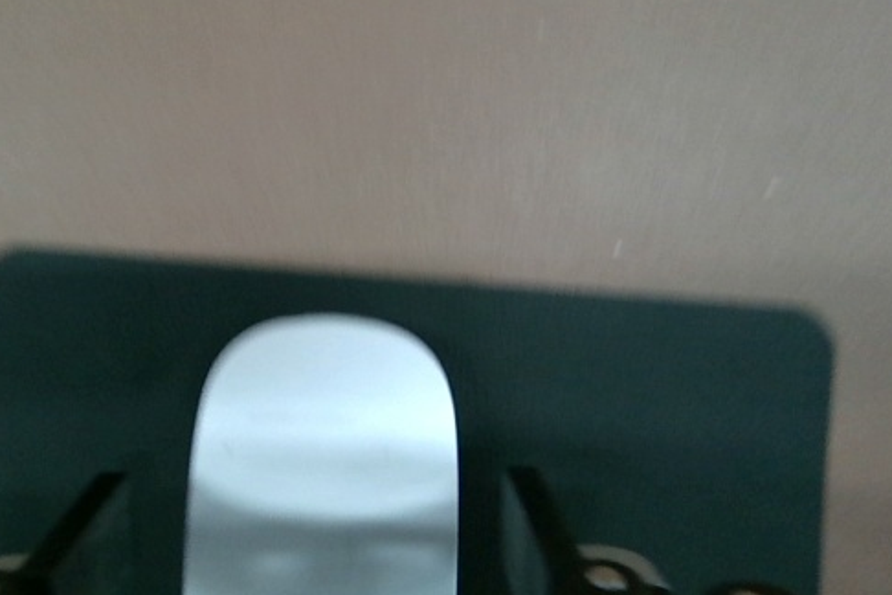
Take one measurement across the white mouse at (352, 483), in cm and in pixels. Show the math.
Actual size ≈ 6.0 cm
Opposite edges: (188, 483), (457, 483)
Apparent size = 457 - 188 = 269 px
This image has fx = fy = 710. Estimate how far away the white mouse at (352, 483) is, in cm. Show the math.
Distance = focal length * actual size / apparent size = 710 * 6.0 / 269 = 15.8 cm
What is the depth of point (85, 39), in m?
0.171
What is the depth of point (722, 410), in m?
0.170
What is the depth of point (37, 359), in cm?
17.2
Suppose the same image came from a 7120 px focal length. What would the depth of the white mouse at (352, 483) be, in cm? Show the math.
Distance = focal length * actual size / apparent size = 7120 * 6.0 / 269 = 158.8 cm
